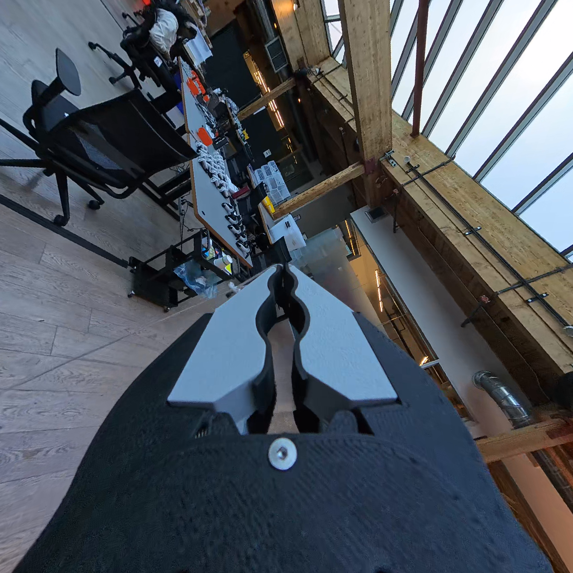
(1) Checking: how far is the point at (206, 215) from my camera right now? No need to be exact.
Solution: 1.8 m
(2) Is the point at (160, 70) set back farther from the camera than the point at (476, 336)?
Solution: no
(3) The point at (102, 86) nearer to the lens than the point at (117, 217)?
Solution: no
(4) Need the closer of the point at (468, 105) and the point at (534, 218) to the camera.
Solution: the point at (534, 218)
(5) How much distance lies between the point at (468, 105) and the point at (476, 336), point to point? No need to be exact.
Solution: 3.9 m
